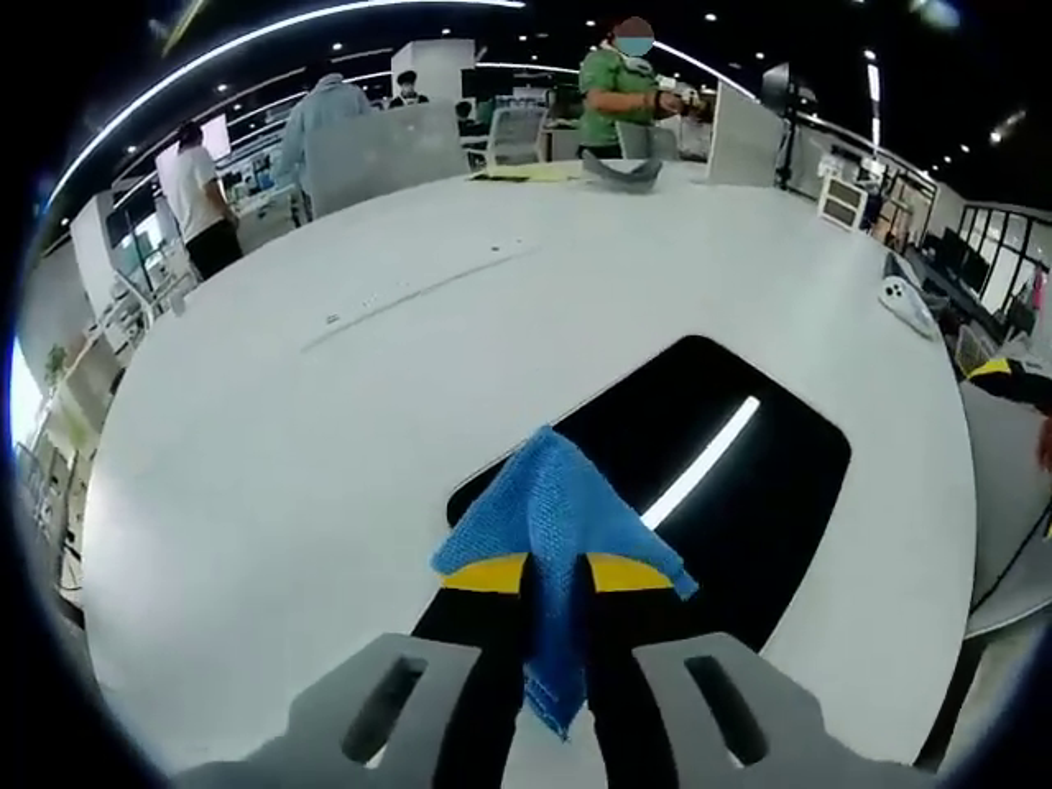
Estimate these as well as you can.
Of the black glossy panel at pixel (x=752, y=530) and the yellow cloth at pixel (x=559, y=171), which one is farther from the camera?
The yellow cloth is the more distant one.
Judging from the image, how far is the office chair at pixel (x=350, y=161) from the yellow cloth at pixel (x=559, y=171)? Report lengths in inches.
That's roughly 22.5 in.
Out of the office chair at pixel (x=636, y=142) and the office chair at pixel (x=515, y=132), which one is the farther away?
My answer is the office chair at pixel (x=515, y=132).
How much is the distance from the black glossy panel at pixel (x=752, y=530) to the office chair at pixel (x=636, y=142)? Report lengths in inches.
I get 63.5 in.
